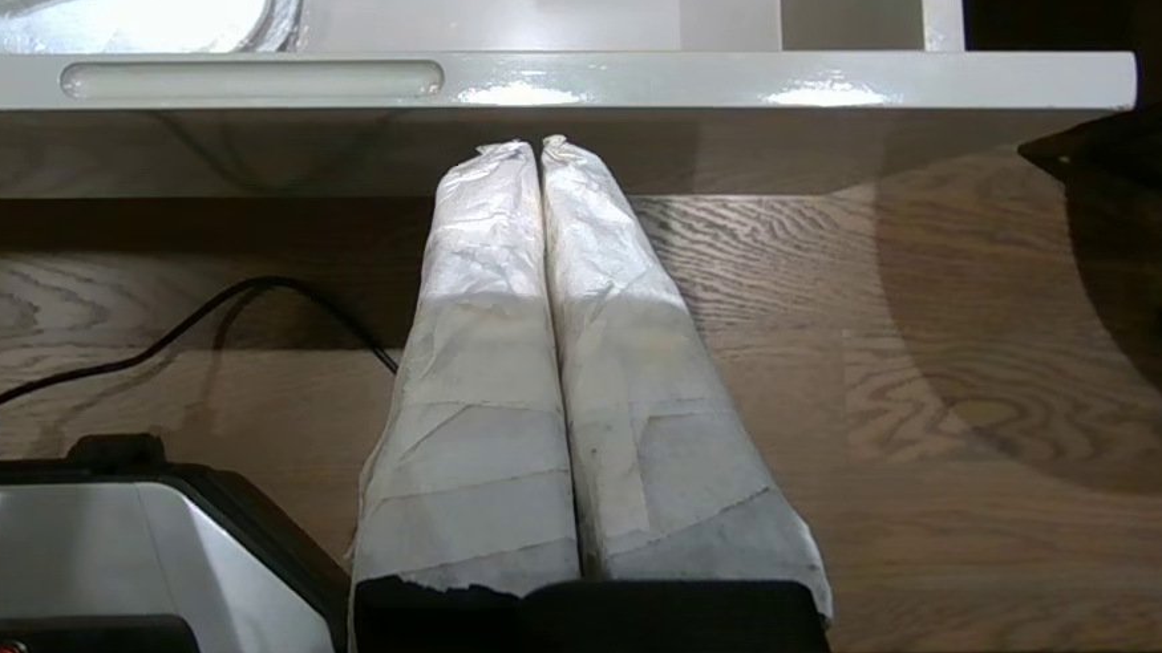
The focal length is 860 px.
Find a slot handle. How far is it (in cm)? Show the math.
Pixel: (252, 81)
Endpoints: (60, 82), (442, 78)
Size in the image = √((442 − 60)² + (82 − 78)²) = 382 px
Actual size ≈ 12.5 cm
Distance = focal length × actual size ÷ size in the image = 860 × 12.5 ÷ 382 = 28.1 cm
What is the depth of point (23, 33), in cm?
44.9
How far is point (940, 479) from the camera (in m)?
0.81
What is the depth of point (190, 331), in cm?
84.7
